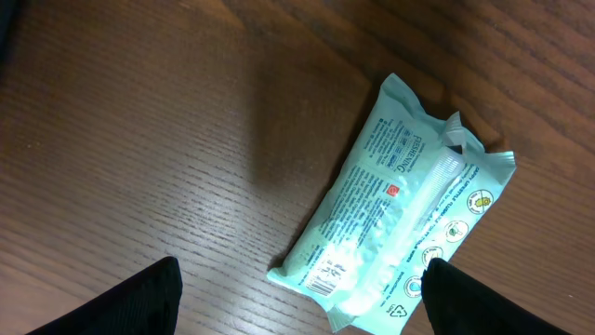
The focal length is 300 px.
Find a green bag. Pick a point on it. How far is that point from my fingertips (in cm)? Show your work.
Where the fingertips would meet: at (296, 275), depth ≈ 9.5 cm
Green bag: at (420, 182), depth ≈ 14.8 cm
Forward = object depth - fingertip depth = 14.8 - 9.5 = 5.3 cm
Right of the fingertips ≈ 6.0 cm
Down from the fingertips ≈ -2.6 cm
Distance = √(forward² + right² + down²) = √(5.3² + 6.0² + (-2.6)²) = 8.4 cm
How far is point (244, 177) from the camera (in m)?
0.171
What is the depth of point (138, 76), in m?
0.160
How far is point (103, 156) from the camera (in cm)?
16.7
